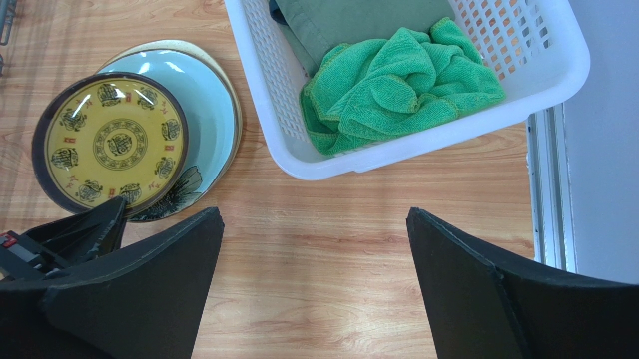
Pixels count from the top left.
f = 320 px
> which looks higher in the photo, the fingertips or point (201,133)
point (201,133)
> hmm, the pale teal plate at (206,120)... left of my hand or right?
left
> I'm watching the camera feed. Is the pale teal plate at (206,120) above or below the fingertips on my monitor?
above
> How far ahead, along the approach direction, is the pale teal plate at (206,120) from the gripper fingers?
19.5 centimetres
